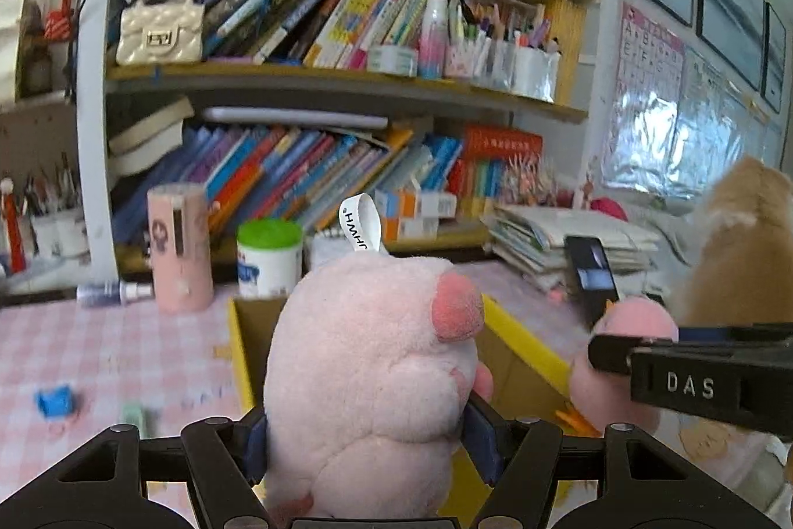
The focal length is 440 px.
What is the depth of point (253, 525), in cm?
6.1
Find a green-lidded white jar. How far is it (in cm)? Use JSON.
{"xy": [269, 261], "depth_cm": 56.2}
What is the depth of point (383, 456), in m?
0.112
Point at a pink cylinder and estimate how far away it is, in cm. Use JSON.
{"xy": [182, 249], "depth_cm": 51.1}
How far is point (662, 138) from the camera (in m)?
1.376
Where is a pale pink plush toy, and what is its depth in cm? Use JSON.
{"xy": [374, 359], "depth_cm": 11.2}
